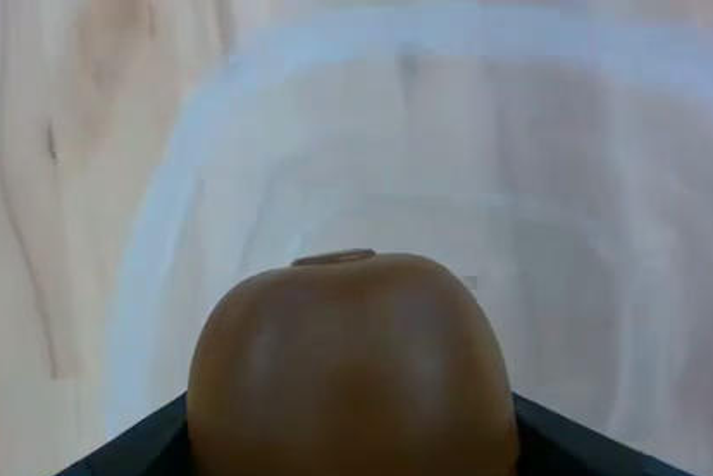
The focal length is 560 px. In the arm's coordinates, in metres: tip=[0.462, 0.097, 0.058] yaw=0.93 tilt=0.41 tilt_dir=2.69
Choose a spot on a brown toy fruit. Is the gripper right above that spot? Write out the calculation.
Brown toy fruit: pixel (348, 423)
Where the gripper would land: (341, 413)
Gap right in the picture ~ 0.001 m
Gap up in the picture ~ 0.003 m
Picture right, in the arm's axes = (cos(yaw), sin(yaw)) = (cos(0.93), sin(0.93)) = (0.598, 0.802)
Picture up, in the arm's axes = (-sin(yaw), cos(yaw)) = (-0.802, 0.598)
Move = gap right * picture right + gap up * picture up = 0.001 * (0.598, 0.802) + 0.003 * (-0.802, 0.598) = (-0.002, 0.003) m
Target = tip + move = (0.462, 0.097) + (-0.002, 0.003) = (0.460, 0.100) m
Distance to move = sqrt((-0.002)**2 + 0.003**2) = 0.004 m
Lined up (within 0.02 m)? 0.004 < 0.02, so yes
